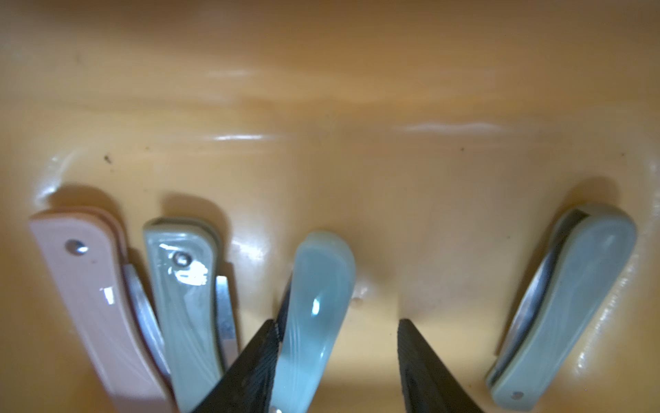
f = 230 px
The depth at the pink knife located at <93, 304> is 3 inches.
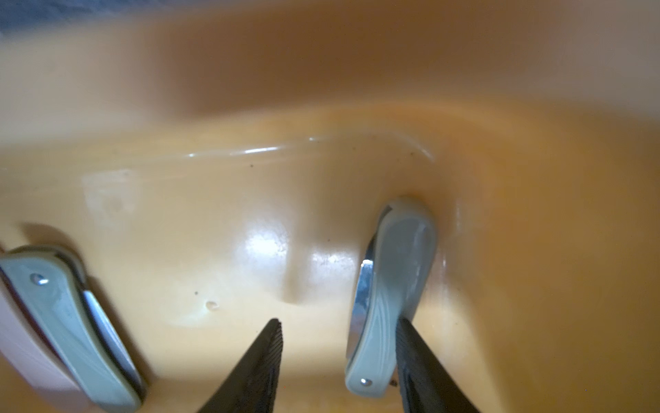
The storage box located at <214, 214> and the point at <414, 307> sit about 3 inches from each other.
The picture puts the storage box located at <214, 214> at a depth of 4 inches.
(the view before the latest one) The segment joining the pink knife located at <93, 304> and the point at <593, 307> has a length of 8 inches.
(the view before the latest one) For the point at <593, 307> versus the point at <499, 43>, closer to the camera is the point at <499, 43>.
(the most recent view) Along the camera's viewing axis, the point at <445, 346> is 4 inches out.
